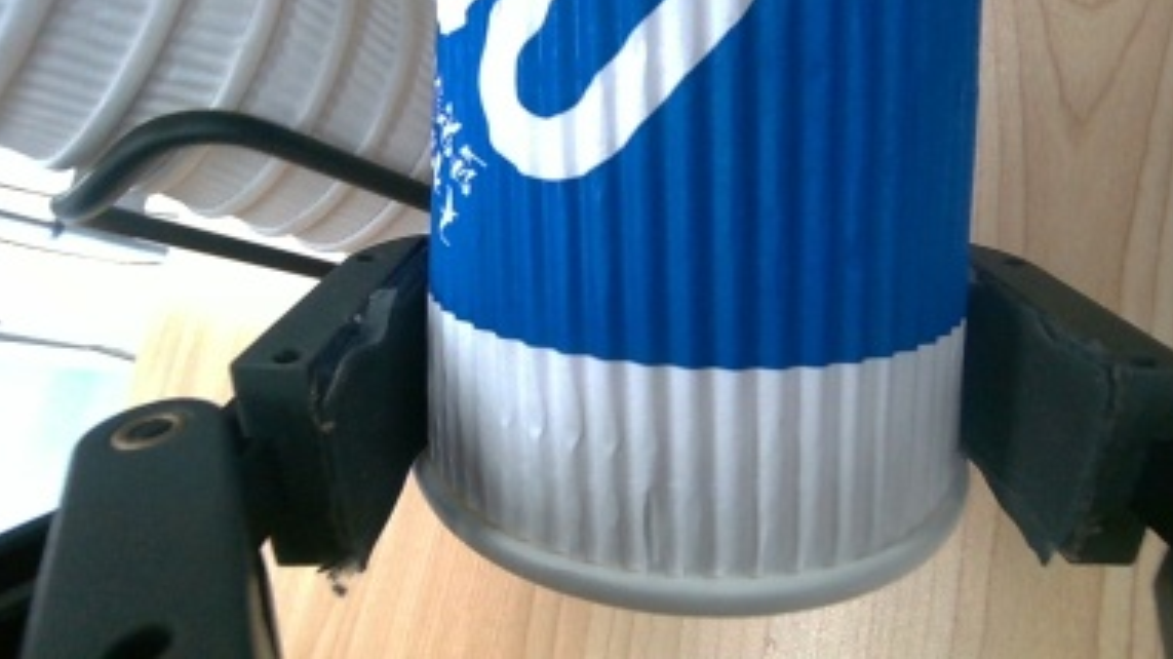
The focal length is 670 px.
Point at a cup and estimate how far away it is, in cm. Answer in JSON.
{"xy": [697, 229], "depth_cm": 5.4}
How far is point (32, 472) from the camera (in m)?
1.326
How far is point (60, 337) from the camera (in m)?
1.972
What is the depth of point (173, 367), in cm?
38.7
